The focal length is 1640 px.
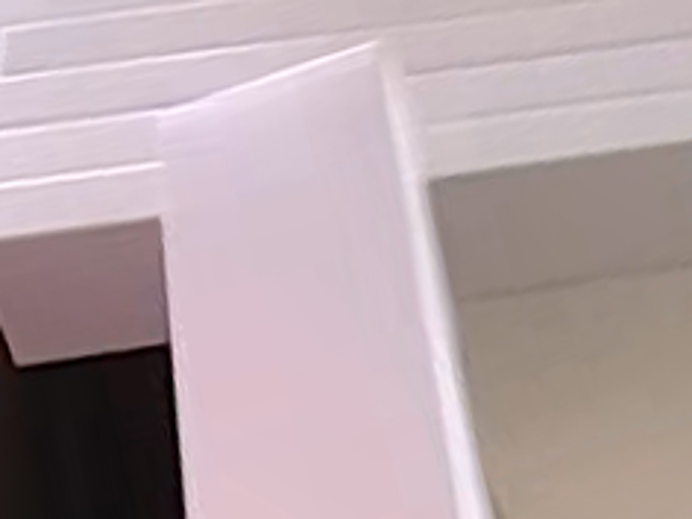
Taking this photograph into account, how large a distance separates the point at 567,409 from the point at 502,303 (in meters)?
0.037

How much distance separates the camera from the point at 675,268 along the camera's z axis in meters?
0.439

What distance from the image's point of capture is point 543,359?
0.423 meters

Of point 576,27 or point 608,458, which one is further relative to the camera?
point 576,27

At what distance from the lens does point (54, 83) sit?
1.408ft

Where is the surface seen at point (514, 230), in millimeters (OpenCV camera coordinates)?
(43, -7, 418)

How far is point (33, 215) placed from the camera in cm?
40.1

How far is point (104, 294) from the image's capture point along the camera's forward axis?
1.367 ft

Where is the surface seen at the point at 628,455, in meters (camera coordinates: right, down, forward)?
(0.070, 0.049, 0.404)

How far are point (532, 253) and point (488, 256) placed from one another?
0.013m

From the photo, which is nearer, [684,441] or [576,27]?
[684,441]

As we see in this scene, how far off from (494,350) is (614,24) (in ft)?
0.688

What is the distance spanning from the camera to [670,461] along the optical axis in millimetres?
403

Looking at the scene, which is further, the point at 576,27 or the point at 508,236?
the point at 576,27

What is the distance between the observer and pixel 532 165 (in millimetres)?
403

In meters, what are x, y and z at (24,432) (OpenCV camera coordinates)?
(-0.101, 0.055, 0.536)

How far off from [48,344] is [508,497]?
4.91 inches

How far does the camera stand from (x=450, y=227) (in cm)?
41.3

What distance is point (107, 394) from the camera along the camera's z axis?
1.746 feet

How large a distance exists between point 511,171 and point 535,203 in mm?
14

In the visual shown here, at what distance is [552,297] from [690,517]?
74mm
